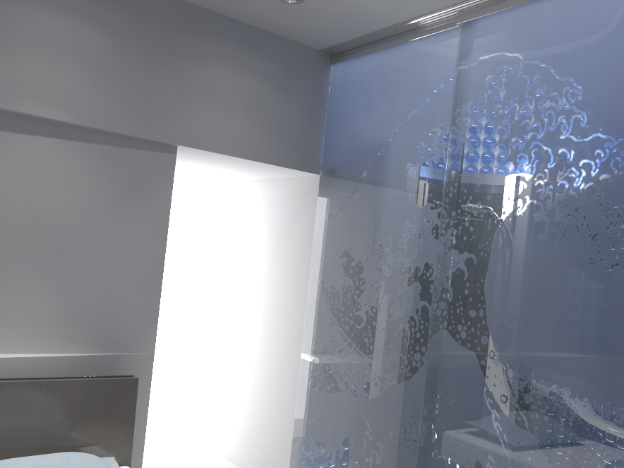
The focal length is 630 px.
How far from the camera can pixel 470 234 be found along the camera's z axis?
9.34ft

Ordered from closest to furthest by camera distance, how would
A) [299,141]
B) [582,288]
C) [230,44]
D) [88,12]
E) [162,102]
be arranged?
[582,288]
[88,12]
[162,102]
[230,44]
[299,141]

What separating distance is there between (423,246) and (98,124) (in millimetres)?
1688

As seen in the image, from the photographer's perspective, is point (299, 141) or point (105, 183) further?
point (299, 141)

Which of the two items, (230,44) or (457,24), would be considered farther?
(230,44)

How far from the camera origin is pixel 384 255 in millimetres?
3312

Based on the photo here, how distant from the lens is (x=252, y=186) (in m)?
4.52

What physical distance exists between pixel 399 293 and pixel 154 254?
1.28 m

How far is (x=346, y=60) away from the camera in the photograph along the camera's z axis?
3.75m

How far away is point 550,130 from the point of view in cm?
258

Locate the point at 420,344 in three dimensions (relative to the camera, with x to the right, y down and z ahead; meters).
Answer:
(0.52, 0.53, 3.04)

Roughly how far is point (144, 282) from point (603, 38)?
92.7 inches

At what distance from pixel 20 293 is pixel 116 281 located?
1.50ft

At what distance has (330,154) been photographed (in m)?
3.78

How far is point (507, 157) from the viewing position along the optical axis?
8.96ft

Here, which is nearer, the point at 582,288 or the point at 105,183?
the point at 582,288

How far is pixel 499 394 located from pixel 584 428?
379 millimetres

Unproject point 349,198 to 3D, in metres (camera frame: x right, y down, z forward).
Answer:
(0.22, -0.21, 3.59)

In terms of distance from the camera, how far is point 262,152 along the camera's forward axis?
11.8 ft

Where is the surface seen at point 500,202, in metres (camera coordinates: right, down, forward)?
(0.82, -0.13, 2.73)

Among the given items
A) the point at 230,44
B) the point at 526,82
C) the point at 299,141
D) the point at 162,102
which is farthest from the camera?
the point at 299,141

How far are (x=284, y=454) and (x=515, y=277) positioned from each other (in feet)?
6.54

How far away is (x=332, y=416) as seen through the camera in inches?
138
